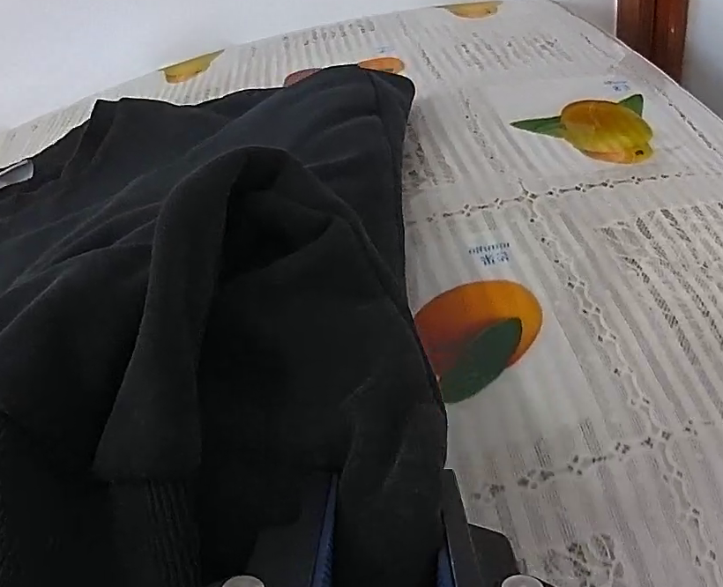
Tell me how far into the scene pixel <478, 8> sits, measured from the camera. (in inches) -> 16
Give me the depth of pixel <368, 555>. (in inches) -> 4
Kindly provide the distance between pixel <97, 12> and pixel <284, 222>. (in inches) -> 16
In three-dimensional space, how far apart are pixel <368, 555> and pixel <479, 344>, in inches? -> 4
